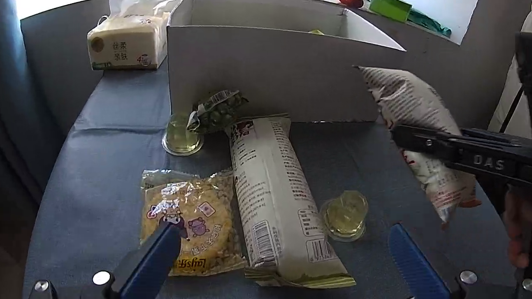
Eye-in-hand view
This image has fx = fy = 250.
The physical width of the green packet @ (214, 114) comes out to 3.1 cm.
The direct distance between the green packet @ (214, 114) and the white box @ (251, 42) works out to 7.8 cm.
